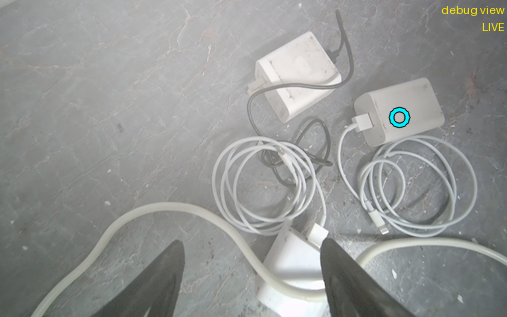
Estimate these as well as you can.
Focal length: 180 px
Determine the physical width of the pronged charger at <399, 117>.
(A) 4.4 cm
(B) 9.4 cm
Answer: (A)
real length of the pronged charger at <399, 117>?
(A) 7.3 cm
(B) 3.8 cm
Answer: (A)
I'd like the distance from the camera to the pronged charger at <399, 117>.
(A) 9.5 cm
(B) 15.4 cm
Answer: (B)
